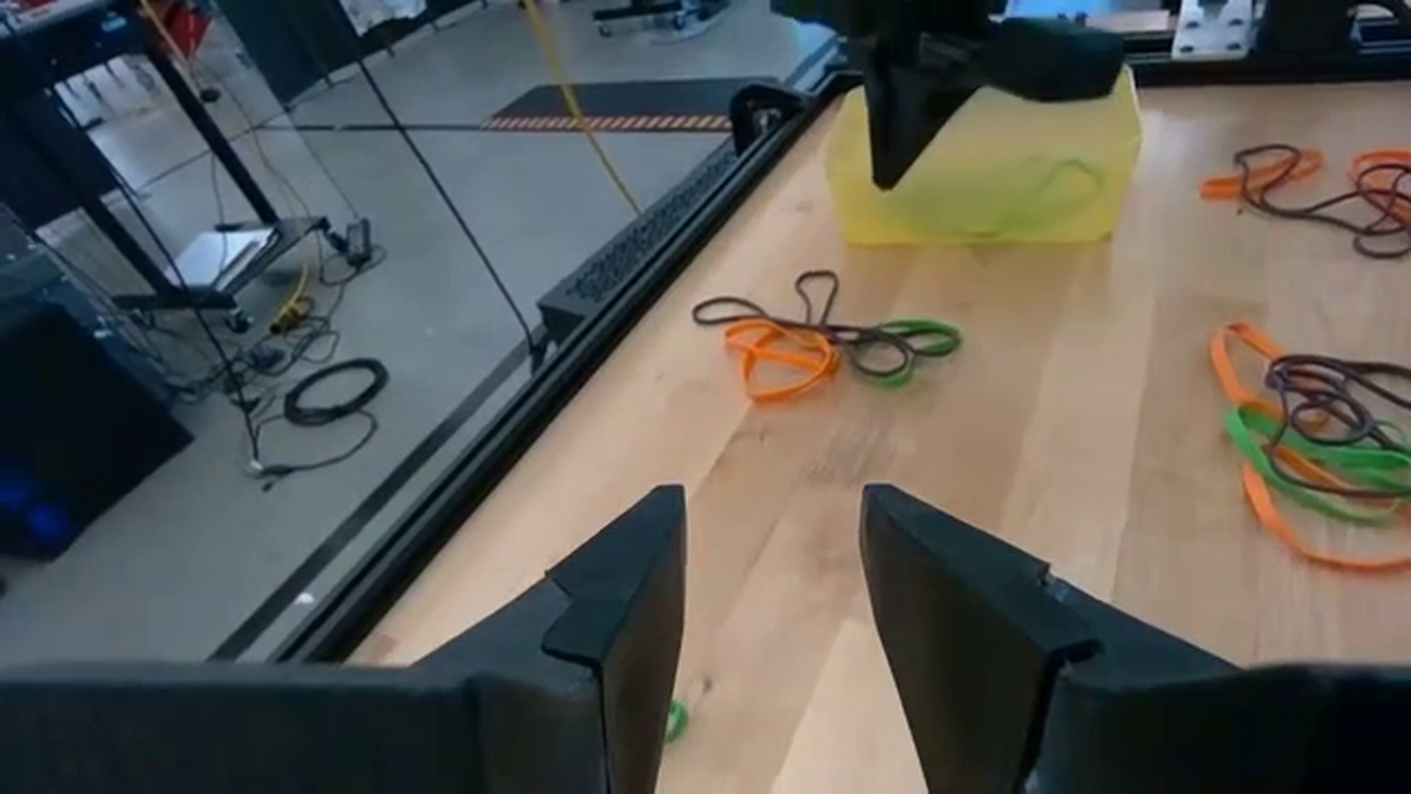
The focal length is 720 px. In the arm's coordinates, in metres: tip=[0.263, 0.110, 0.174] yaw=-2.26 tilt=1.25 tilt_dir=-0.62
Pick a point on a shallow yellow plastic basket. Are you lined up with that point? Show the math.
Shallow yellow plastic basket: at (1021, 173)
Spot straight below the gripper: below the picture
Offset right in the picture ≈ 0.153 m
Offset up in the picture ≈ 0.345 m
Picture right, in the arm's axes = (cos(yaw), sin(yaw)) = (cos(-2.26), sin(-2.26)) = (-0.636, -0.772)
Picture up, in the arm's axes = (-sin(yaw), cos(yaw)) = (0.772, -0.636)
Move = offset right * picture right + offset up * picture up = 0.153 * (-0.636, -0.772) + 0.345 * (0.772, -0.636) = (0.169, -0.338) m
Target = tip + move = (0.263, 0.110) + (0.169, -0.338) = (0.432, -0.228) m
Length of the move = sqrt(0.169^2 + (-0.338)^2) = 0.378 m
Lined up (within 0.02 m)? 0.378 >= 0.02, so no
